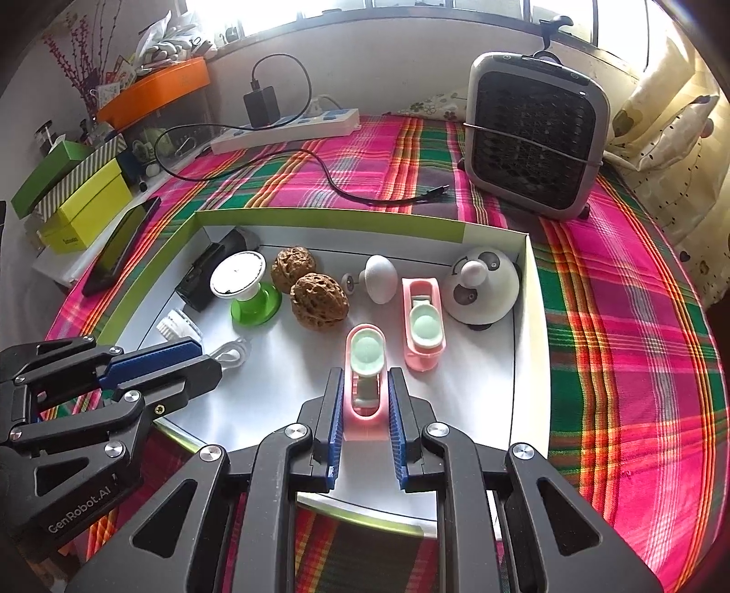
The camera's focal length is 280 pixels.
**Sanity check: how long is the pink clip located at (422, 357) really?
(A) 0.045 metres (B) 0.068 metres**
(A)

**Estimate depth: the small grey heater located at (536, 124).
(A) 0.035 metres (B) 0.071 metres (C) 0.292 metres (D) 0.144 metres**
(D)

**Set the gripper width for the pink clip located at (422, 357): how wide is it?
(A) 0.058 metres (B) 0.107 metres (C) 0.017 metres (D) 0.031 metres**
(C)

